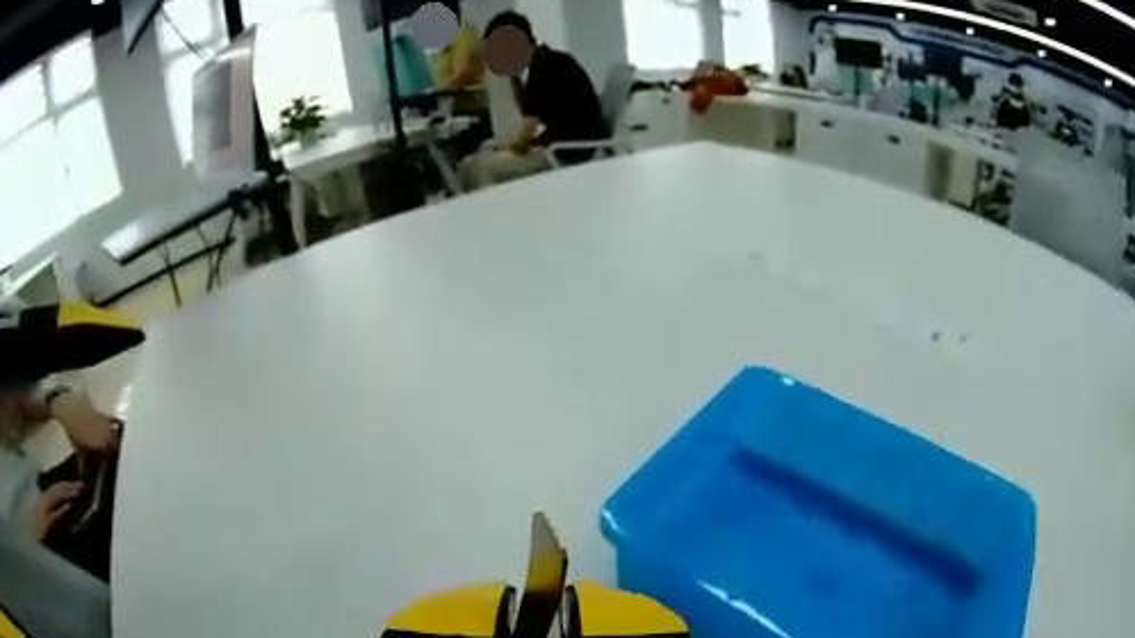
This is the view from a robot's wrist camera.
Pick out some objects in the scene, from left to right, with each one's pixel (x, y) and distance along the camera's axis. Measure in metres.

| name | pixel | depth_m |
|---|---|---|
| computer monitor | [224, 96] | 0.590 |
| green potted plant | [304, 119] | 2.530 |
| white desk | [349, 146] | 1.874 |
| office chair | [618, 87] | 1.821 |
| computer monitor | [853, 53] | 3.515 |

